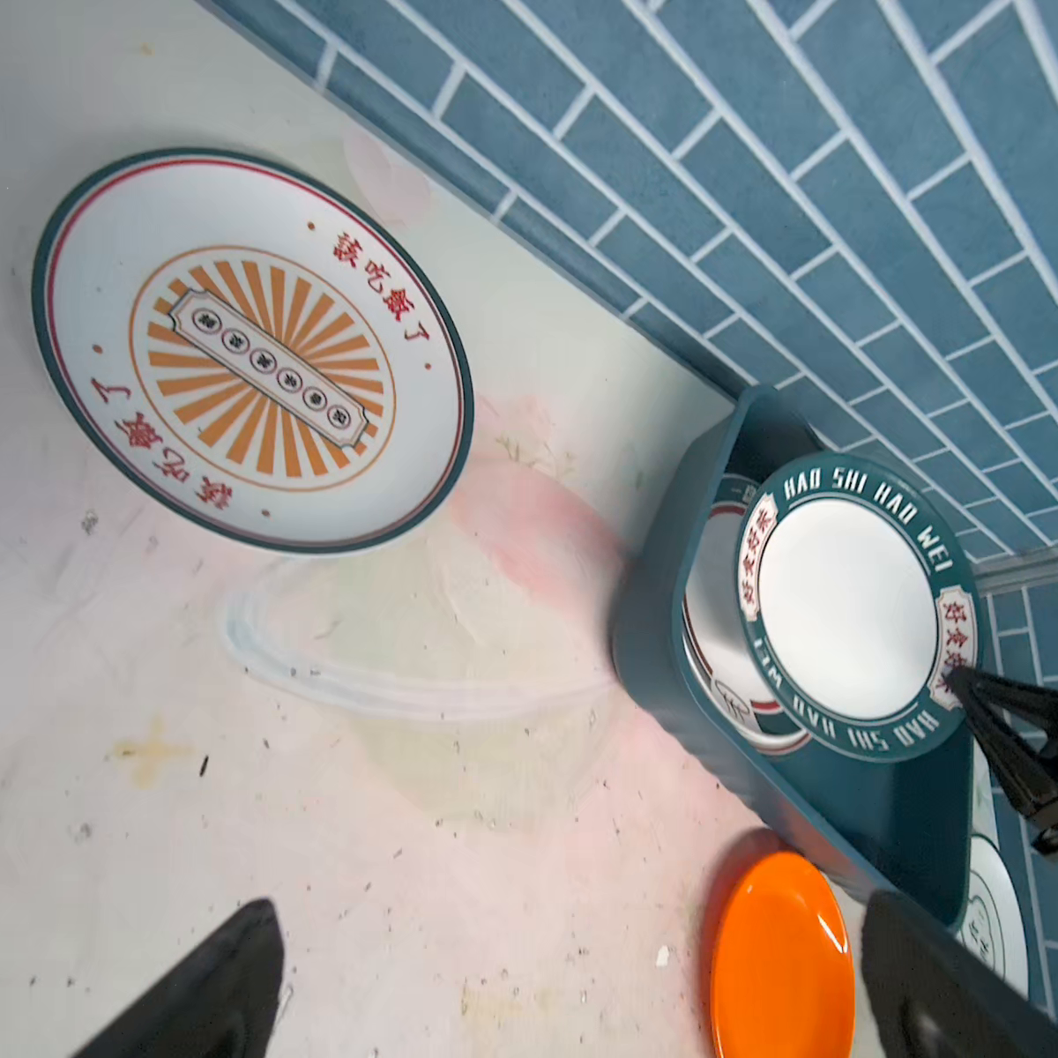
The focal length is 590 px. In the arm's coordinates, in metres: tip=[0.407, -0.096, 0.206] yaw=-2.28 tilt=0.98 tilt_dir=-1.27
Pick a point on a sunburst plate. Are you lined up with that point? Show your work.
Sunburst plate: at (254, 353)
Spot straight below the gripper: (258, 845)
Offset right in the image ≈ -0.033 m
Offset up in the image ≈ 0.200 m
Image right, in the arm's axes = (cos(yaw), sin(yaw)) = (cos(-2.28), sin(-2.28)) = (-0.651, -0.759)
Image up, in the arm's axes = (-sin(yaw), cos(yaw)) = (0.759, -0.651)
Move = offset right * image right + offset up * image up = -0.033 * (-0.651, -0.759) + 0.200 * (0.759, -0.651) = (0.173, -0.105) m
Target = tip + move = (0.407, -0.096) + (0.173, -0.105) = (0.580, -0.201) m
Distance to move = sqrt(0.173^2 + (-0.105)^2) = 0.202 m
Lined up (within 0.02 m)? 0.202 >= 0.02, so no
